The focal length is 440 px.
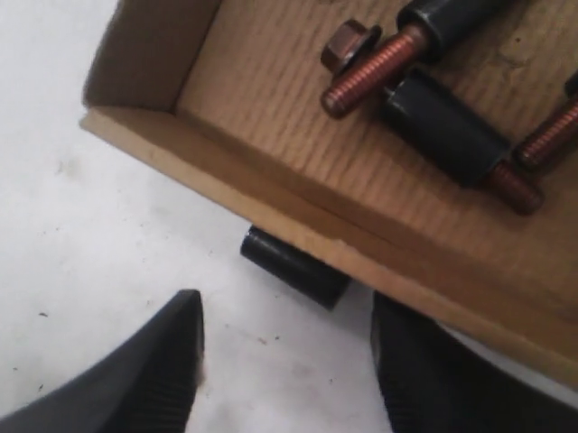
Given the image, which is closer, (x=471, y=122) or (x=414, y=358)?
(x=414, y=358)

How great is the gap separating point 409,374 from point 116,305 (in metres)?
0.110

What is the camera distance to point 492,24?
0.435 feet

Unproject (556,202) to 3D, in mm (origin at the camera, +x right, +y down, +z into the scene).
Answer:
(78, 2, 131)

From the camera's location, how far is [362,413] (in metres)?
0.144

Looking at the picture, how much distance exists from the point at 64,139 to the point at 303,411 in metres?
0.127

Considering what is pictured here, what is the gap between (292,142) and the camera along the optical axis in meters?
0.145

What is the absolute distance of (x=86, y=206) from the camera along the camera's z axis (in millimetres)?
161

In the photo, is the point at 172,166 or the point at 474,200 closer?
the point at 172,166

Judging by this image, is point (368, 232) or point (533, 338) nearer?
point (533, 338)

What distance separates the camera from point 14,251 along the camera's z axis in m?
0.166

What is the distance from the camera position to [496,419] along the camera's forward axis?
0.062 metres

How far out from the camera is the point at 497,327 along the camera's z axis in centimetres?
10.2

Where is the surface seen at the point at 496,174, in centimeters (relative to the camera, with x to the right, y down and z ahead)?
(5.8, -0.6, 12.4)

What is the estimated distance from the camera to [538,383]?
0.440ft

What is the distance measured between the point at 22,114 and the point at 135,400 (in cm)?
13.8

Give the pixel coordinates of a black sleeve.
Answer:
(294,265)

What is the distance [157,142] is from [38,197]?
0.249 ft

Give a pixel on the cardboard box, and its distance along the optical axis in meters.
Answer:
(298, 211), 0.120 meters
